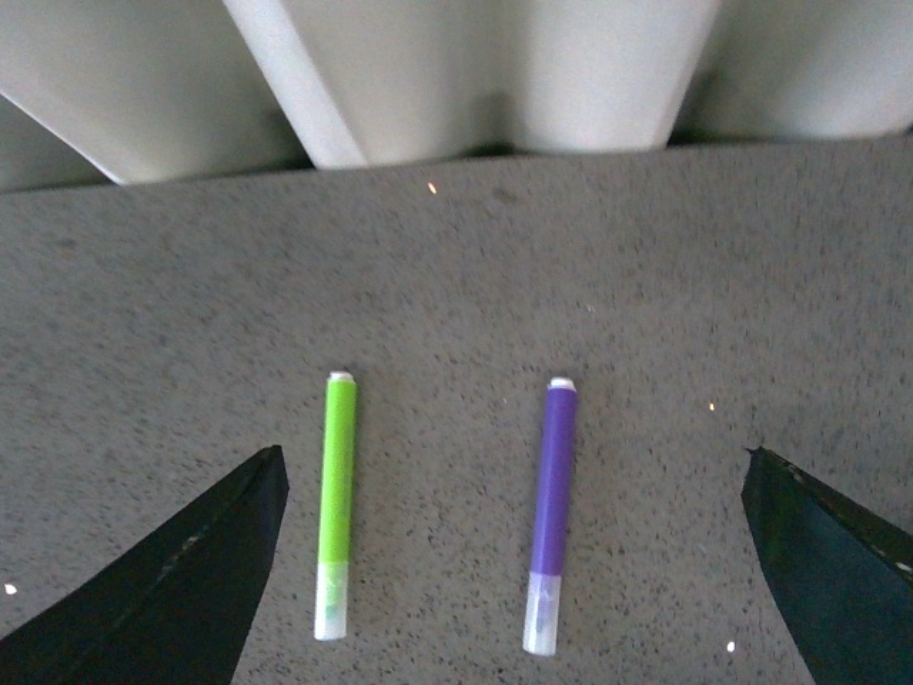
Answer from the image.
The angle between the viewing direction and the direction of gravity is 19°.
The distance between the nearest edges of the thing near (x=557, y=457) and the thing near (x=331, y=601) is 0.084 metres.
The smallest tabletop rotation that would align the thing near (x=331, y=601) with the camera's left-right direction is 90°.
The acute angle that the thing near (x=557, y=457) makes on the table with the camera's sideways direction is 82°.
